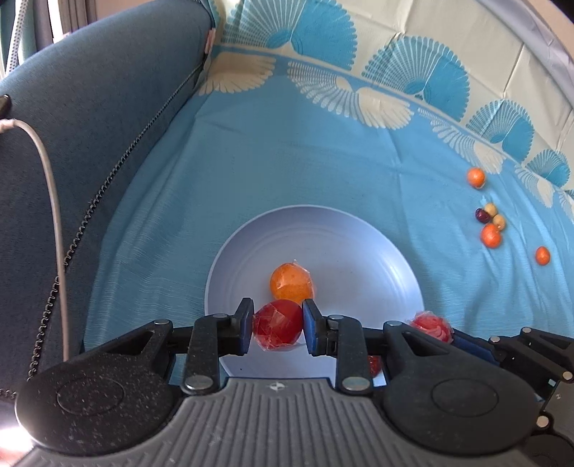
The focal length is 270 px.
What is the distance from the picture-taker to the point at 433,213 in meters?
0.33

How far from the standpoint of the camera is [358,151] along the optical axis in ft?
1.21

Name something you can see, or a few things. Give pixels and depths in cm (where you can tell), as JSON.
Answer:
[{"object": "wrapped orange fruit", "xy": [291, 282], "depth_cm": 20.7}, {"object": "white cable", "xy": [54, 201]}, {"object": "pale blue plate", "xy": [377, 252], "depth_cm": 25.9}, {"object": "wrapped red fruit", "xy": [277, 325], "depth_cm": 13.3}]

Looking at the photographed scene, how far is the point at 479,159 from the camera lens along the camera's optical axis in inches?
17.88

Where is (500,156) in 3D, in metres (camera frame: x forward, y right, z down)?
(0.492, 0.579, -0.217)

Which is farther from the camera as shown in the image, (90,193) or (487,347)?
(90,193)

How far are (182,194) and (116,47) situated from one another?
19.5cm

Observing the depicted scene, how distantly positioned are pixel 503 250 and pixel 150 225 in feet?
1.64

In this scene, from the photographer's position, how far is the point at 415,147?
1.347 feet

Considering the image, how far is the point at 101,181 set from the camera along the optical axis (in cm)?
20.8

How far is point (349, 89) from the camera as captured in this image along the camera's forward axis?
1.531ft

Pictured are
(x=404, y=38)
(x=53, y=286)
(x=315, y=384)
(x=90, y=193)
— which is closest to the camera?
(x=315, y=384)

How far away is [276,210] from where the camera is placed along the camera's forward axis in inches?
9.89

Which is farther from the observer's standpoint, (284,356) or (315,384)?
(284,356)

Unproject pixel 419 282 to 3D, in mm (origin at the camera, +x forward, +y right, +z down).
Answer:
(268, 158, 47)

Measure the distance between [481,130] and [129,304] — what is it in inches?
30.88

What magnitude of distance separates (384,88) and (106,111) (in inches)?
20.37

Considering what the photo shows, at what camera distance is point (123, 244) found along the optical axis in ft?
0.70
